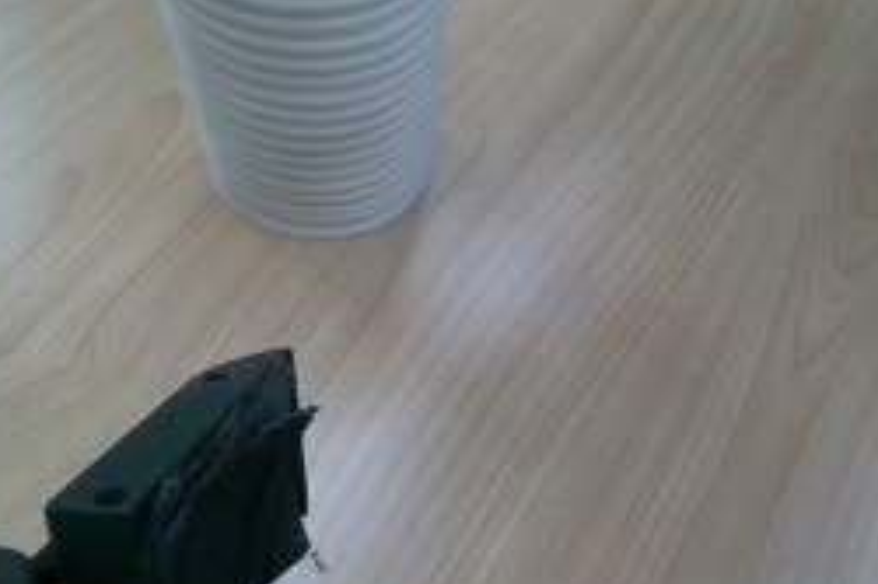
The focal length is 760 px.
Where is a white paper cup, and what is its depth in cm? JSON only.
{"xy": [302, 40], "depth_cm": 17.1}
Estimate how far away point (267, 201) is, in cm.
22.1
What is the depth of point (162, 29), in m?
0.264
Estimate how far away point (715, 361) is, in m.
0.235
